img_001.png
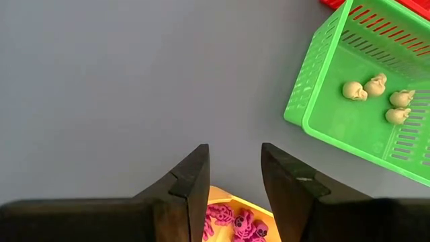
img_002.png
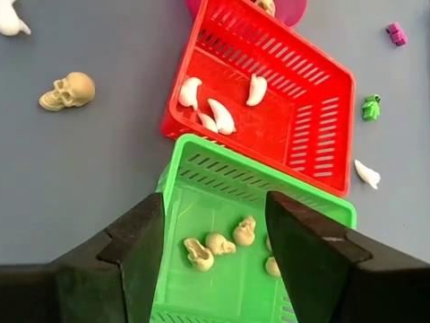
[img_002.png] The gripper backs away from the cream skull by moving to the right.
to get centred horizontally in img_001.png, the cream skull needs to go left.
